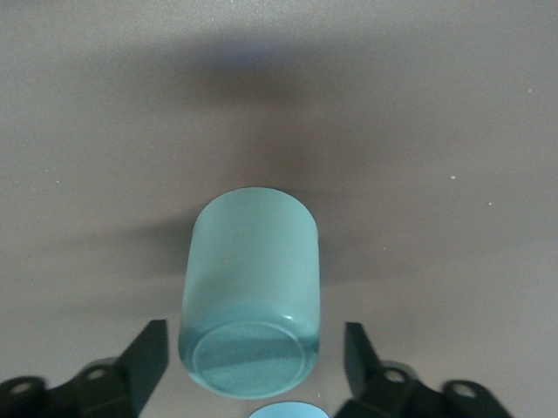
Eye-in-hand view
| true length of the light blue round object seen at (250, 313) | 102 mm |
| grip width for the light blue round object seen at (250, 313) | 60 mm |
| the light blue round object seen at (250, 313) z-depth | 122 mm |
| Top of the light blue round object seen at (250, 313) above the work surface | 84 mm |
